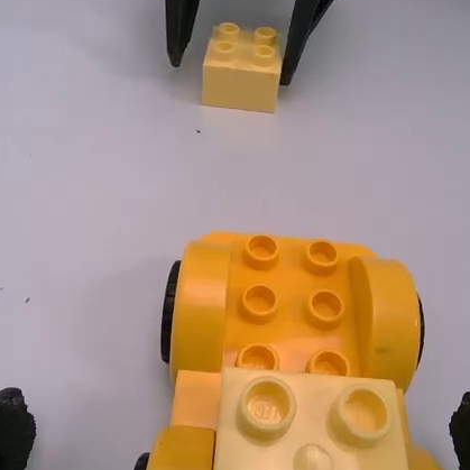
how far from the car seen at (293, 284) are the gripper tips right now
about 3.6cm
